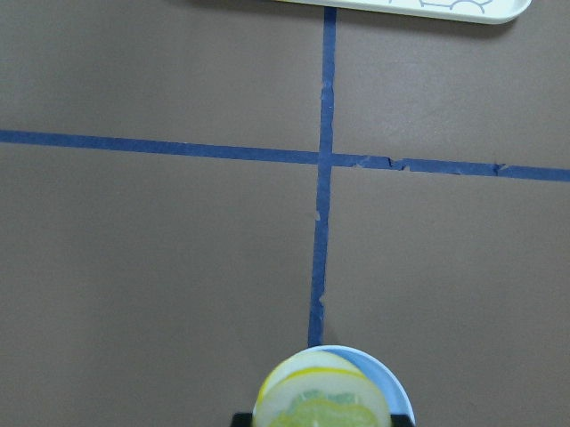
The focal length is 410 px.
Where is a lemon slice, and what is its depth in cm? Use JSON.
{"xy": [341, 402], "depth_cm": 12.1}
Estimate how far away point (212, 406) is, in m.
0.271
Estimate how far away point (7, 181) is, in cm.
30.2
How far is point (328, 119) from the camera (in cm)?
31.5
